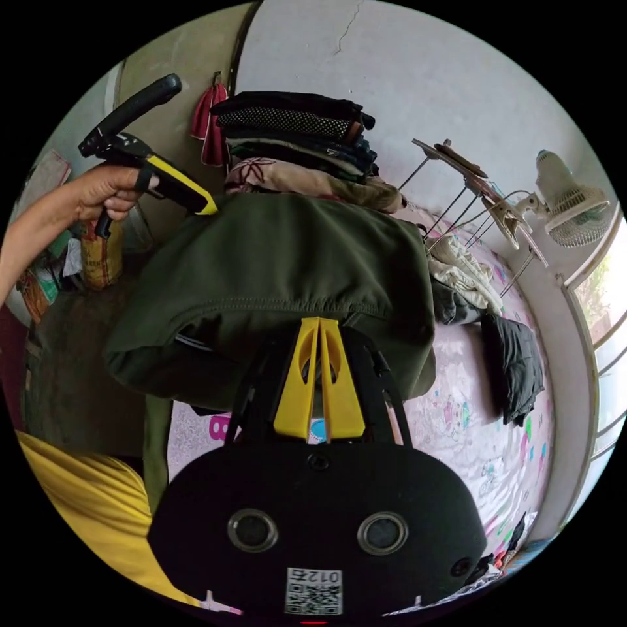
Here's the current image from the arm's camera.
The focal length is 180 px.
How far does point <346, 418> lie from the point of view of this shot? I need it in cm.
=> 6.2
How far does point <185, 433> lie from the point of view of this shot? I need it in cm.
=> 19.8
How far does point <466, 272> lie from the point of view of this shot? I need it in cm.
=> 40.4
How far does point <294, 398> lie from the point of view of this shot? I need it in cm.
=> 6.8
